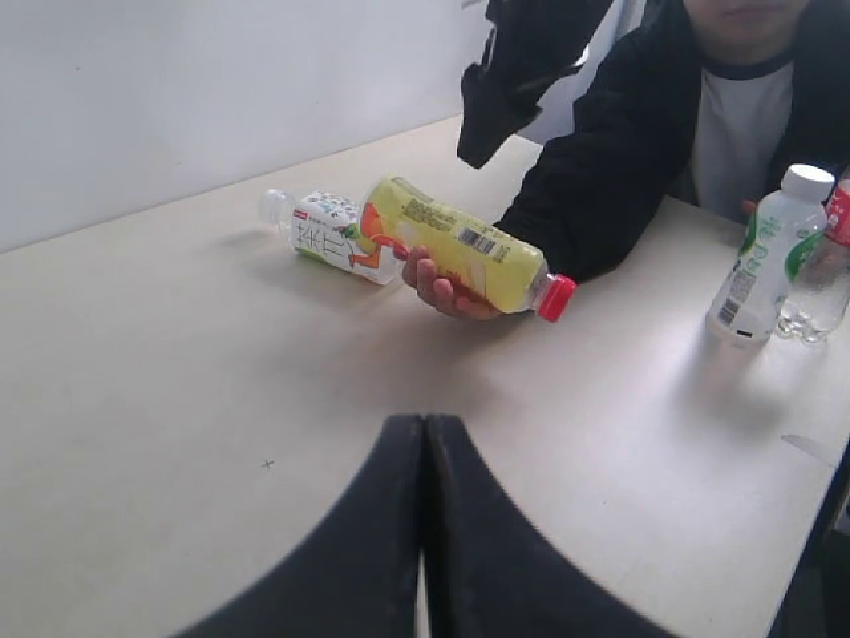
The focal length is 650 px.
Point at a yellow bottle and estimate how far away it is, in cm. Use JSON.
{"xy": [506, 271], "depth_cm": 46.8}
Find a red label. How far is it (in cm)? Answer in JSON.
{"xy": [840, 205], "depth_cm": 59.9}
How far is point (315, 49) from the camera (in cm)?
83.7
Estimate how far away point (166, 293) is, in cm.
62.5
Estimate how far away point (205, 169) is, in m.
0.79
